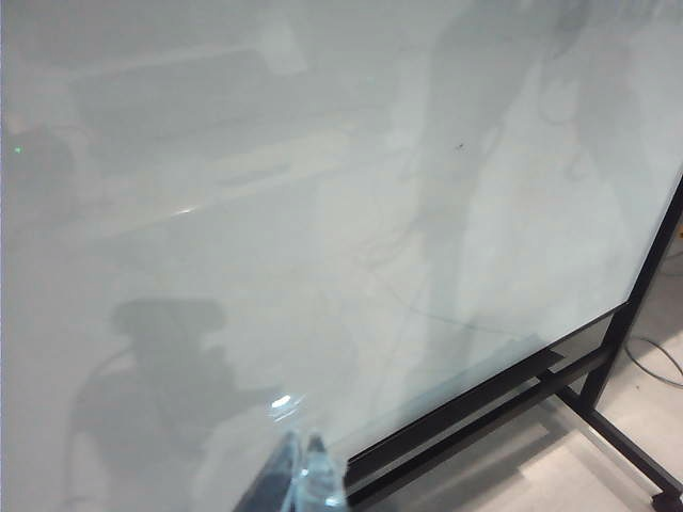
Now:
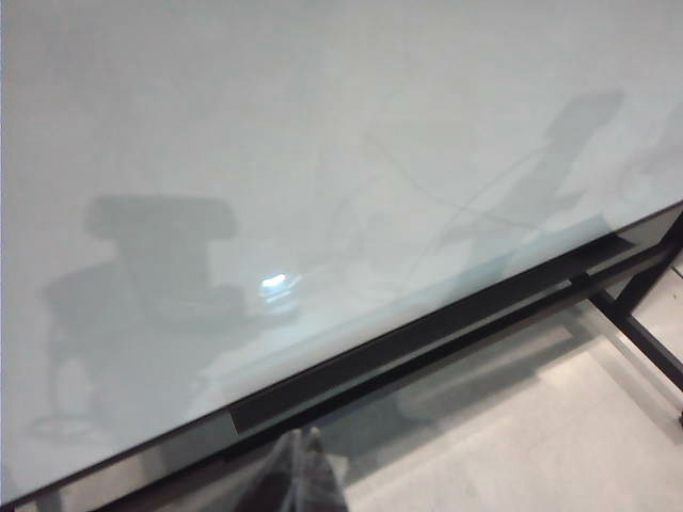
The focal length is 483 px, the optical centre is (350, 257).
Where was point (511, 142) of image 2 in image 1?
[436, 308]
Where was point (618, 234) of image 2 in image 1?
[551, 348]
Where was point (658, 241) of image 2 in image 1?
[600, 344]
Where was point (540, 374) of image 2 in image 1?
[523, 471]
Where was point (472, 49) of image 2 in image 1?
[394, 269]
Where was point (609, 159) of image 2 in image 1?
[518, 303]
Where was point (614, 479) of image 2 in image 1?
out of view
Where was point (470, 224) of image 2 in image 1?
[420, 361]
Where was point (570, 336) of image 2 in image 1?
[546, 432]
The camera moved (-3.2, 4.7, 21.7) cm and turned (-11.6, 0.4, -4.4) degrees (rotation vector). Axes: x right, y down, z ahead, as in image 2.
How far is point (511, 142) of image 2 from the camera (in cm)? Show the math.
Match in image 1: (436, 308)
Lens distortion: small
Corrected for the turn = (436, 308) rotated by (11.6, -0.4, 4.4) degrees = (432, 216)
Disparity in x = 432 − 511 = -79 px
Pixels from centre = 432 − 350 = 82 px
Depth = (focal length × move right − pixels from centre × move ahead) ÷ disparity = (483 × (-3.2) − 82 × 21.7) ÷ (-79) = (-1545.6 − 1779.4) ÷ (-79) = -3325 ÷ (-79) = 42.1 cm
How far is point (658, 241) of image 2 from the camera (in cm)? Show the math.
Match in image 1: (600, 344)
Lens distortion: small
Corrected for the turn = (600, 344) rotated by (11.6, -0.4, 4.4) degrees = (587, 264)
Disparity in x = 587 − 658 = -71 px
Pixels from centre = 587 − 350 = 237 px
Depth = (focal length × move right − pixels from centre × move ahead) ÷ disparity = (483 × (-3.2) − 237 × 21.7) ÷ (-71) = (-1545.6 − 5142.9) ÷ (-71) = -6688.5 ÷ (-71) = 94.2 cm
